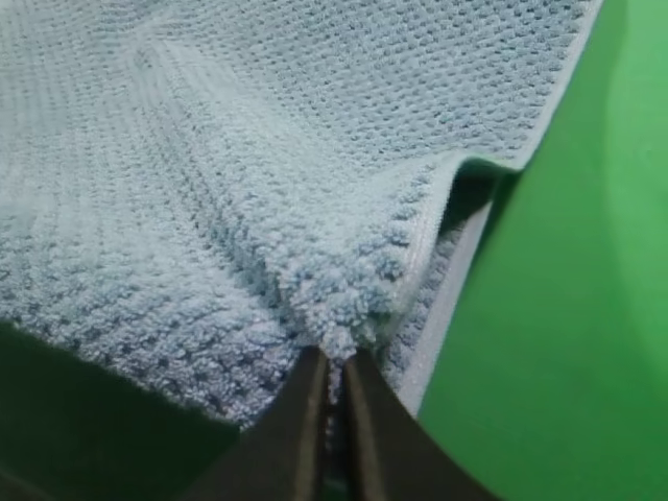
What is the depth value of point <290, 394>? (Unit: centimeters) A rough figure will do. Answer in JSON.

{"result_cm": 10}

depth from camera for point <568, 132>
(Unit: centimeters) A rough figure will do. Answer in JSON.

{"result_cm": 27}

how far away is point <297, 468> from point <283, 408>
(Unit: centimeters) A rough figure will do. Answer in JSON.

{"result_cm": 2}

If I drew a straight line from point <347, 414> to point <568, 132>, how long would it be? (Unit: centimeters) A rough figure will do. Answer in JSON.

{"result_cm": 22}

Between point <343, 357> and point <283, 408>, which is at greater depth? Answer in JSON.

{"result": "point <343, 357>"}

